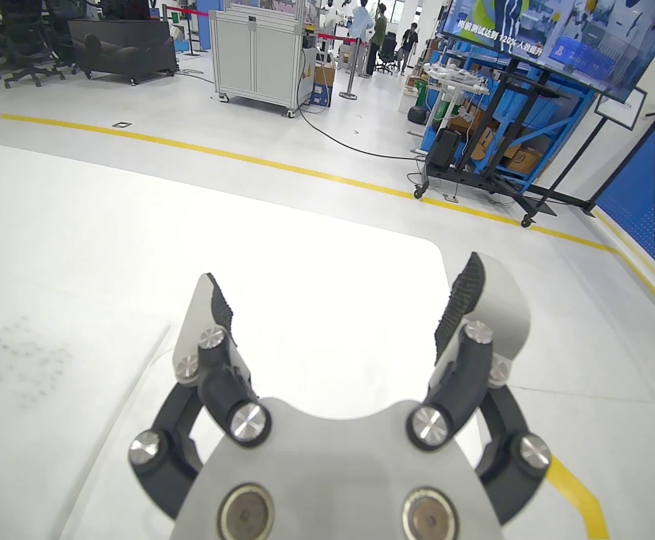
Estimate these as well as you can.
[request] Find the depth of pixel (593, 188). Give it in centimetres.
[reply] Roughly 233.9 centimetres.
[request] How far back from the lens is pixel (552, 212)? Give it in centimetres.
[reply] I'd estimate 215.8 centimetres.
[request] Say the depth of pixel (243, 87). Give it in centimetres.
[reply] Maybe 267.5 centimetres.
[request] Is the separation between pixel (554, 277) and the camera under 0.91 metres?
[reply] no
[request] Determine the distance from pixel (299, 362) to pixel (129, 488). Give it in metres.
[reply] Roughly 0.173 metres.
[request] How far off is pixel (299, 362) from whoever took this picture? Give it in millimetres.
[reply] Roughly 260 millimetres from the viewpoint.
